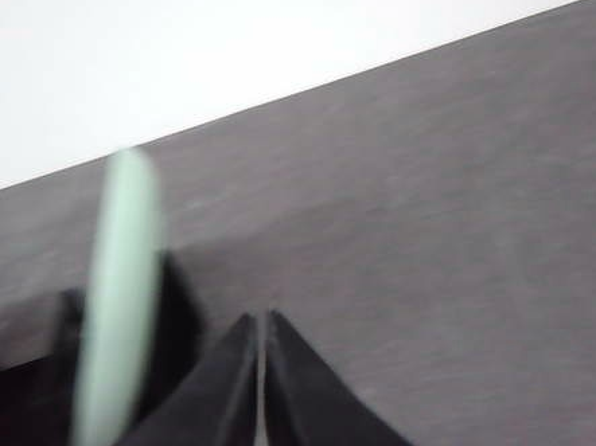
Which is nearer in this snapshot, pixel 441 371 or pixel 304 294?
pixel 441 371

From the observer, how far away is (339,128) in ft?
2.16

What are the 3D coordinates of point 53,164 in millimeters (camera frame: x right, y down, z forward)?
(-324, -77, 785)

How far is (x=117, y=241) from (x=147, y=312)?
0.04 m

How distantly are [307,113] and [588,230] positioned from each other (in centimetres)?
35.4

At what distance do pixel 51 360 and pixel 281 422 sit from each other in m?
0.43

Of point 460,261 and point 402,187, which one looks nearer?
point 460,261

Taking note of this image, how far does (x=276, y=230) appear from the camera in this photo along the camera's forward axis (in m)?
0.55

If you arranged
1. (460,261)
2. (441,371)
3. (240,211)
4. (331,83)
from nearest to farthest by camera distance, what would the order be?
1. (441,371)
2. (460,261)
3. (240,211)
4. (331,83)

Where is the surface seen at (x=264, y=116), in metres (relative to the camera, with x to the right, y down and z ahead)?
(-0.041, -0.131, 0.737)

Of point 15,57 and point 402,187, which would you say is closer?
point 402,187

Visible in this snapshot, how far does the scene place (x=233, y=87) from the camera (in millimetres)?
753

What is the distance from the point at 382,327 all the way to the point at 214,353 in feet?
1.09

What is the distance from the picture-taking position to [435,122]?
0.62m

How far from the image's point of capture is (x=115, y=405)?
31.1 cm

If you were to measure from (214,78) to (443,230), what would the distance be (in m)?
0.38

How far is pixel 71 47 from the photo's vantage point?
704 mm

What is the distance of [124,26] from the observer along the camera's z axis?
0.70m

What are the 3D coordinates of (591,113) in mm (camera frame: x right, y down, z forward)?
(259, -98, 554)

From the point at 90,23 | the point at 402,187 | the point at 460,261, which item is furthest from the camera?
the point at 90,23

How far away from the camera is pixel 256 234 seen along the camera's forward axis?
55.3cm

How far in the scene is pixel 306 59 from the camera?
0.74 metres

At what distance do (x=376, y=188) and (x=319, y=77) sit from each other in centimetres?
25.5
